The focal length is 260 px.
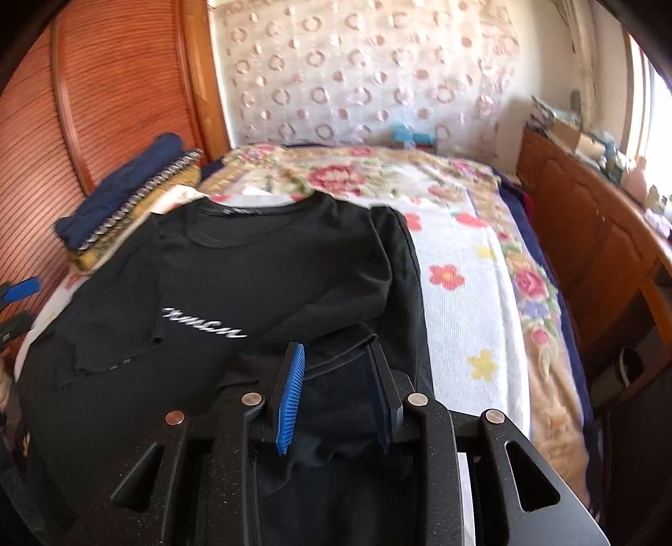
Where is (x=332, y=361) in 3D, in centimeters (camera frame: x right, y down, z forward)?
(-0.1, 5.0, 18.2)

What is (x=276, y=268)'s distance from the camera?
10.65 inches

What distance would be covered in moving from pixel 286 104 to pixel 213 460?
2204mm

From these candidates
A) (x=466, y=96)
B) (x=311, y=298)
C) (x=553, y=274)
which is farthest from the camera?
(x=466, y=96)

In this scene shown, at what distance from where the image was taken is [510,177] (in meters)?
1.517

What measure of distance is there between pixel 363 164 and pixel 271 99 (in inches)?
49.49

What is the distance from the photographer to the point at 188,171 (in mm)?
406

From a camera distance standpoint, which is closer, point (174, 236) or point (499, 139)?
point (174, 236)

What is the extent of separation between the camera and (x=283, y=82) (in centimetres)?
152.0

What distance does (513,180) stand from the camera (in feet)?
4.824

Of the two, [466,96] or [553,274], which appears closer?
[553,274]

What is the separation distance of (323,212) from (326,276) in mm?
103

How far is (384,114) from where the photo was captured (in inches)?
61.49

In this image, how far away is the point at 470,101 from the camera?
1.285m

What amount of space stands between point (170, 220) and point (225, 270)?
0.151m

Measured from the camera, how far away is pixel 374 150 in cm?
121.1

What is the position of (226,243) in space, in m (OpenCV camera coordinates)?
(-0.130, -0.056, 0.302)

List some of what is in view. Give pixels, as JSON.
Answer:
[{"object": "floral bedspread", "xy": [474, 303]}]
